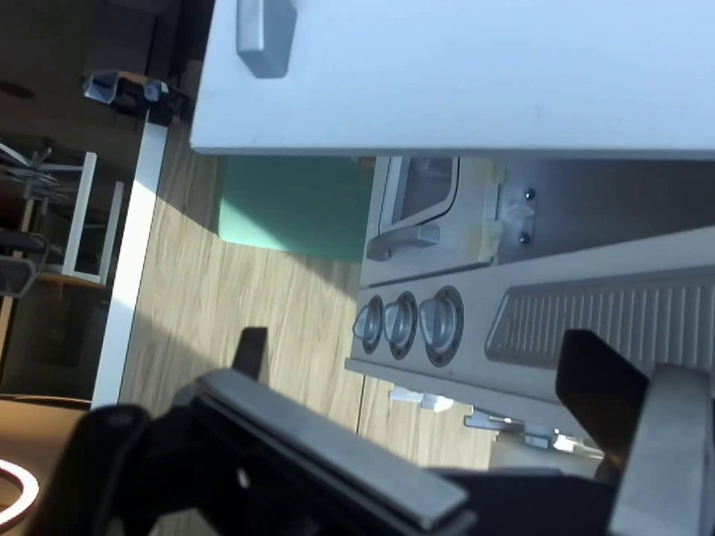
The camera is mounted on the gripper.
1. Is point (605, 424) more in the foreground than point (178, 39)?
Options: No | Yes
Yes
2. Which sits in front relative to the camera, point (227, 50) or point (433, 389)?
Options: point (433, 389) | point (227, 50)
point (227, 50)
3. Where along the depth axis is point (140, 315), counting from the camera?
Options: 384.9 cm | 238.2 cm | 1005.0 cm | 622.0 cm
238.2 cm
